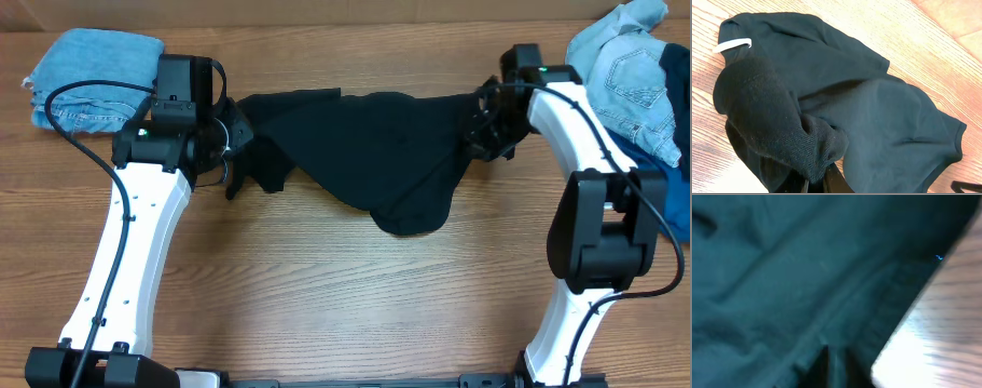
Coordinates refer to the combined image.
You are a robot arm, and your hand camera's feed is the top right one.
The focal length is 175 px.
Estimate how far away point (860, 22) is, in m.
0.355
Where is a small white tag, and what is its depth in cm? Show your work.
Position in the image: (732, 45)
Edge pixels: (713, 48), (751, 42)
Apparent size = sqrt((751 - 713)**2 + (48 - 42)**2) = 38 px
Physical size ~ 5.5 cm
Distance from the camera = focal length * physical size / apparent size = 175 * 5.5 / 38 = 25.3 cm
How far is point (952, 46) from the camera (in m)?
0.453
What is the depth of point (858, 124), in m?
0.335
